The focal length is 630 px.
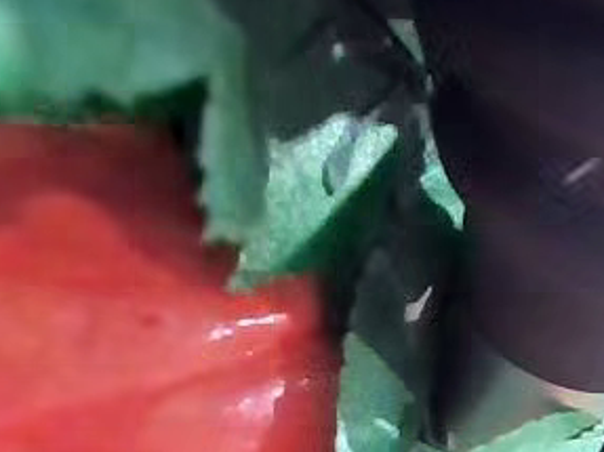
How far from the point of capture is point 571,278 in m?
0.067

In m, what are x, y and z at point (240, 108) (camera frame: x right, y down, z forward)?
(-0.006, -0.012, 0.072)

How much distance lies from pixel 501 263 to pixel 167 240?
0.038 meters

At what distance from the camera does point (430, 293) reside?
8.6 centimetres

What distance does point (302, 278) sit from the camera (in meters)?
0.079

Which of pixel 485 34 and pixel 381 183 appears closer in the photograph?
pixel 485 34

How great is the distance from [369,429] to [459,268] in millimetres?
26

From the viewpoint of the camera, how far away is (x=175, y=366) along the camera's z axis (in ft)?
0.221

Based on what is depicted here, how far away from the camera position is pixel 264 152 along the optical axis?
0.247ft

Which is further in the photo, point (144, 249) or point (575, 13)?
point (144, 249)

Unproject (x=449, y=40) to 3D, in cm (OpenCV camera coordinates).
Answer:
(1.3, -1.7, 5.7)

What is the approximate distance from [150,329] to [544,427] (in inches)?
2.31

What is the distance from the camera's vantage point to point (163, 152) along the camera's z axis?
80 millimetres

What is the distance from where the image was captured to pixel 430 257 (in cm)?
8.4

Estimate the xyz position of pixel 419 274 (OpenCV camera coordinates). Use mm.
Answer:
(16, 7, 84)

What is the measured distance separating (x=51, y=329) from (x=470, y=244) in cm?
4.5

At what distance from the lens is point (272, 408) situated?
7.8cm

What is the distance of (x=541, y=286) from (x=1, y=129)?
0.062 metres

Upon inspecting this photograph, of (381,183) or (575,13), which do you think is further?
(381,183)

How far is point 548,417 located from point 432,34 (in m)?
0.058

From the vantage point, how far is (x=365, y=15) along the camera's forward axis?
0.070m
